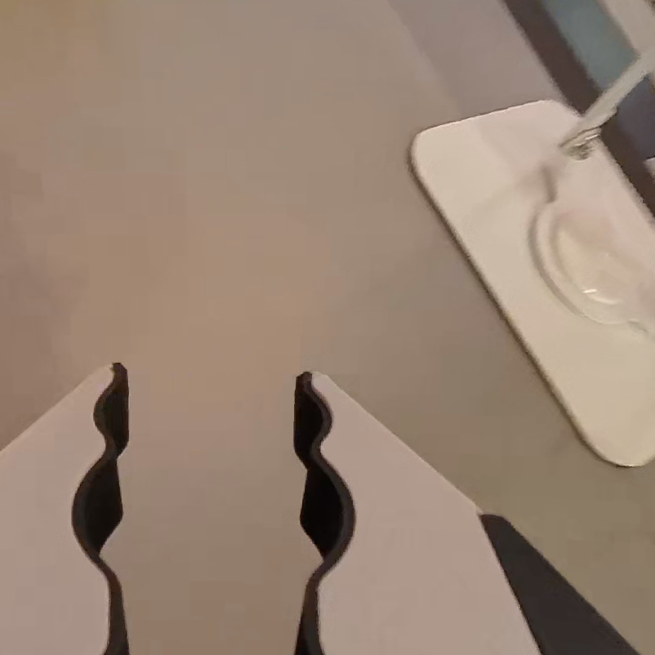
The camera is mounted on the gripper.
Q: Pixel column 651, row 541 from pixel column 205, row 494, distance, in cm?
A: Just about 25 cm.
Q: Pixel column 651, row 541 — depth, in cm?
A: It's about 37 cm away.
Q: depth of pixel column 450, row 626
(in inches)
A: Approximately 3 in.
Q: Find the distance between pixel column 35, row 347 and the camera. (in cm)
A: Roughly 25 cm.
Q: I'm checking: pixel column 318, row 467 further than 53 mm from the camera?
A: yes
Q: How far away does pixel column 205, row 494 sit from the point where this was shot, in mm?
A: The camera is 257 mm from pixel column 205, row 494.
